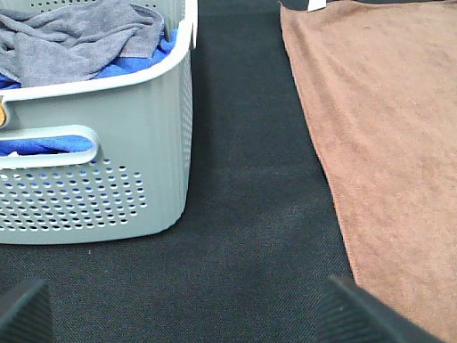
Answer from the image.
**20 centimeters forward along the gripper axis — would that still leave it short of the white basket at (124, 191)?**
yes

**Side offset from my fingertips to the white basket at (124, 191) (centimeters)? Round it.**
5 centimeters left

